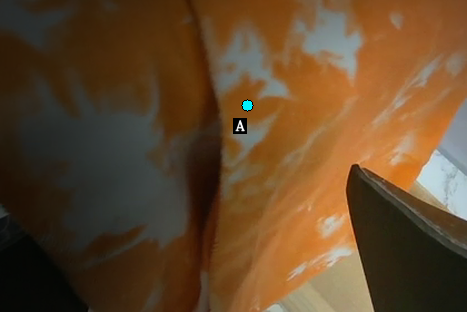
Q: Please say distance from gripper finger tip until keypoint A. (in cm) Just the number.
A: 5.9
